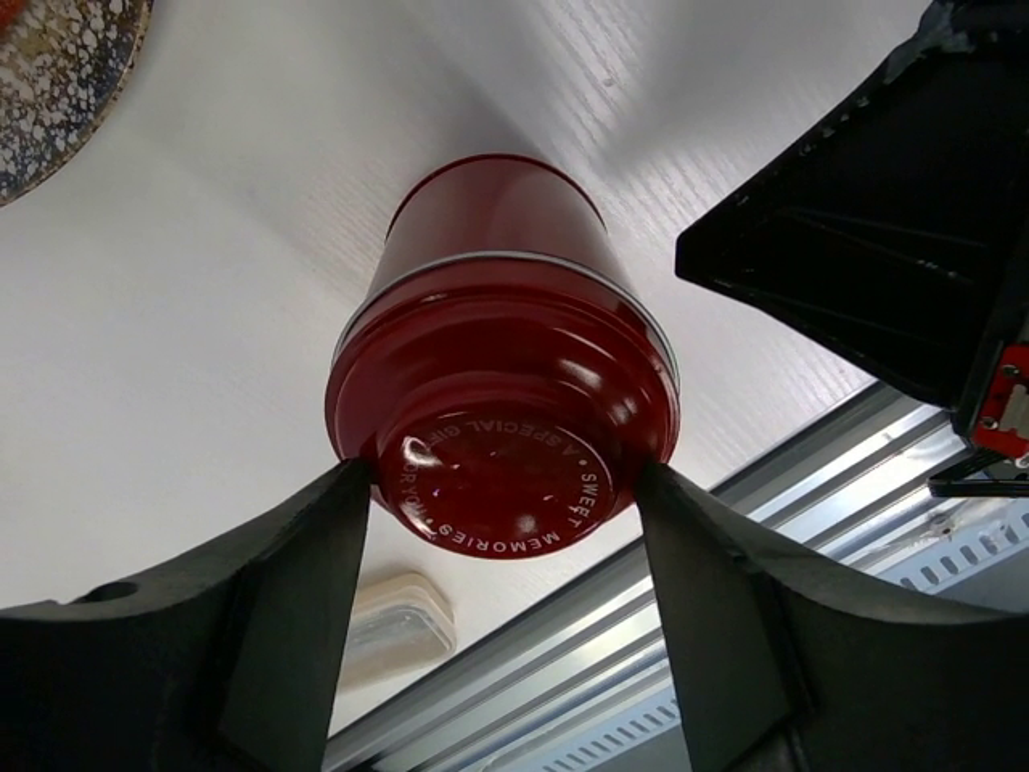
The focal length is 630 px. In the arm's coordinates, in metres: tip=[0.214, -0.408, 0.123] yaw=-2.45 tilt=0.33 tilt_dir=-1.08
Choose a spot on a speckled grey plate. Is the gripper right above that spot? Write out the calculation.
Speckled grey plate: pixel (69, 52)
Spot straight below the gripper: (508, 473)
Gap right in the picture ≈ -0.126 m
Gap up in the picture ≈ 0.083 m
Picture right, in the arm's axes = (cos(yaw), sin(yaw)) = (cos(-2.45), sin(-2.45)) = (-0.770, -0.638)
Picture up, in the arm's axes = (-sin(yaw), cos(yaw)) = (0.638, -0.770)
Move = gap right · picture right + gap up · picture up = -0.126 · (-0.770, -0.638) + 0.083 · (0.638, -0.770) = (0.150, 0.016) m
Goal = tip + move = (0.214, -0.408) + (0.150, 0.016) = (0.364, -0.392) m
Length of the move = √(0.150² + 0.016²) = 0.151 m
Lined up (within 0.02 m)? 0.151 ≥ 0.02, so no
